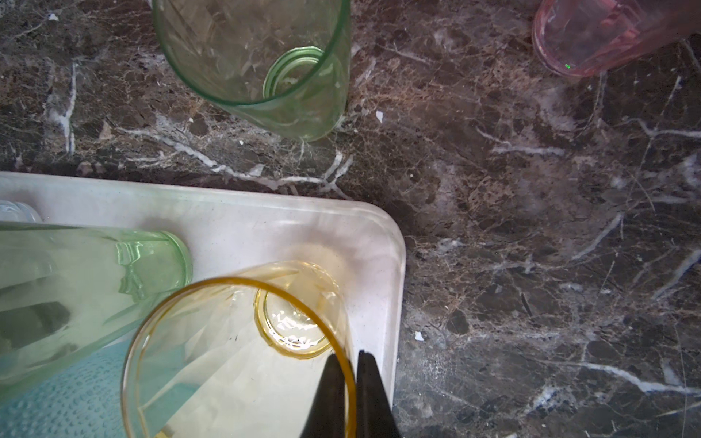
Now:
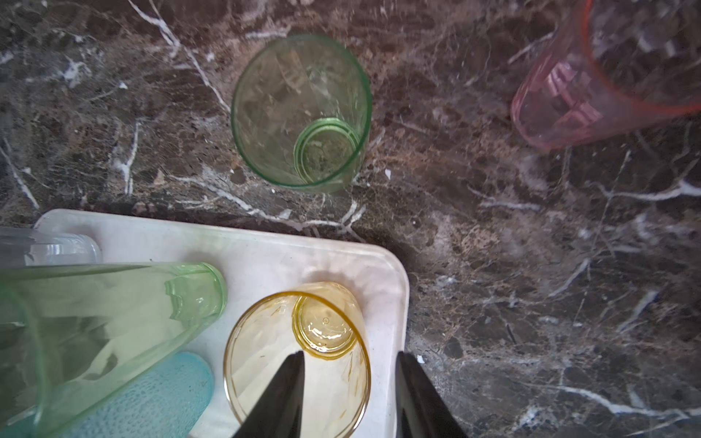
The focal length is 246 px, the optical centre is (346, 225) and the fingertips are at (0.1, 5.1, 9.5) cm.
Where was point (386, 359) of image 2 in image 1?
[379, 337]
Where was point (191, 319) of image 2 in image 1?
[144, 294]
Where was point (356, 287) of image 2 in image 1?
[344, 254]
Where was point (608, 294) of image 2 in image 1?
[643, 254]
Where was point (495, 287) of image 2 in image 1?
[508, 250]
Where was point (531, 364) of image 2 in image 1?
[549, 339]
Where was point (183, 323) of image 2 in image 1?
[135, 298]
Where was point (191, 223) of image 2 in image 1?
[145, 183]
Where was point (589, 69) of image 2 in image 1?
out of view
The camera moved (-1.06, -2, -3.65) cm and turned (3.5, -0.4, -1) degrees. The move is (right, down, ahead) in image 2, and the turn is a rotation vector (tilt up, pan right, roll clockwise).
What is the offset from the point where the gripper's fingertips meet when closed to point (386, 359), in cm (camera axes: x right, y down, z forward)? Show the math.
Match in image 1: (379, 337)
Lens distortion: small
Corrected for the turn = (379, 337) rotated by (-3.5, 0.4, 1) degrees = (380, 356)
Parallax in x = 380 - 386 = -6 px, too small to triangulate
Depth ~ 21.7 cm
Right of the camera ~ 3.5 cm
Down from the camera ~ 11.1 cm
From the fingertips = (right, down, depth) - fingertips = (3.5, 11.1, 21.7) - (0.1, 5.1, 9.5) = (3.4, 6.0, 12.2) cm
Between the fingers? no
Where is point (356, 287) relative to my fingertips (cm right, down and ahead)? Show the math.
Match in image 1: (344, 254)
Lens distortion: small, but non-square pixels can throw off triangulation
Depth ~ 22.0 cm
Right of the camera ~ 0.9 cm
Down from the camera ~ 5.2 cm
From the fingertips = (right, down, depth) - fingertips = (0.9, 5.2, 22.0) - (0.1, 5.1, 9.5) = (0.8, 0.1, 12.5) cm
Between the fingers? no
